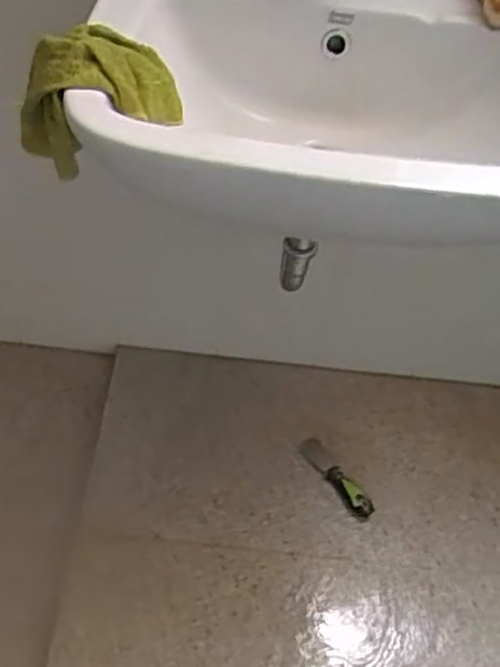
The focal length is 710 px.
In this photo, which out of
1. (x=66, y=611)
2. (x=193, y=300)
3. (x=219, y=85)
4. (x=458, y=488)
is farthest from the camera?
(x=193, y=300)

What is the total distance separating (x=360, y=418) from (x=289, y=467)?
7.08 inches

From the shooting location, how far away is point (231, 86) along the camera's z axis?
0.81 metres

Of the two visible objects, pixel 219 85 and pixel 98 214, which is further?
pixel 98 214

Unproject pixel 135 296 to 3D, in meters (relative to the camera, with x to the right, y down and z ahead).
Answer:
(-0.236, -0.075, 1.464)

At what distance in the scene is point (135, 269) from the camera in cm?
142.5

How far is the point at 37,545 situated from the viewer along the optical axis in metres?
1.18

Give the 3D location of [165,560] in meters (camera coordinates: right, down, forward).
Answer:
(-0.140, 0.376, 1.163)

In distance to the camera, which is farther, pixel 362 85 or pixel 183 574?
pixel 183 574

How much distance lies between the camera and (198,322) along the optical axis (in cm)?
147.9

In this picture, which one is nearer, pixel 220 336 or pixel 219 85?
pixel 219 85

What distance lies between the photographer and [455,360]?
1.41m

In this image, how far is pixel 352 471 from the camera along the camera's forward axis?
1.31 metres

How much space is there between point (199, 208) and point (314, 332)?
81.1 centimetres

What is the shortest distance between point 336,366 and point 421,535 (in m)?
0.38

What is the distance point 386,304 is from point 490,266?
0.20m

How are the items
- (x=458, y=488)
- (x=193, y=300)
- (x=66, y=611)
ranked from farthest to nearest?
(x=193, y=300) → (x=458, y=488) → (x=66, y=611)

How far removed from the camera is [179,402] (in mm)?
1373

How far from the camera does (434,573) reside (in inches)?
46.67

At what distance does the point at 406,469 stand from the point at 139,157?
923 millimetres

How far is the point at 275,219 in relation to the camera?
65.7 centimetres

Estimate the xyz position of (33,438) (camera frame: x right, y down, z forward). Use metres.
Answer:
(-0.423, 0.205, 1.380)

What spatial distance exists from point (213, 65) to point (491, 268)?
0.72m
